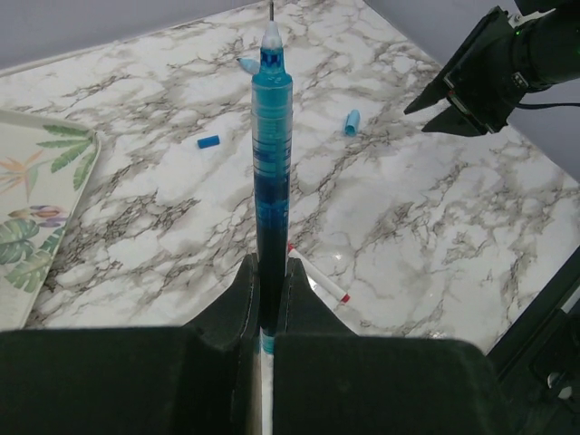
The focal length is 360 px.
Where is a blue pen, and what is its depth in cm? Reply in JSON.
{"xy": [273, 82], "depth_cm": 7.7}
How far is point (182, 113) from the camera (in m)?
0.532
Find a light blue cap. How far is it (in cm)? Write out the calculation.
Location: (351, 126)
Edge pixels: (349, 135), (354, 110)
Apparent size = sqrt((354 - 349)^2 + (135 - 110)^2) = 25 px
True size: about 4.0 cm
Distance = focal length * true size / apparent size = 360 * 4.0 / 25 = 57.6 cm
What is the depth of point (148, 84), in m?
0.548
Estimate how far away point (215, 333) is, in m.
0.074
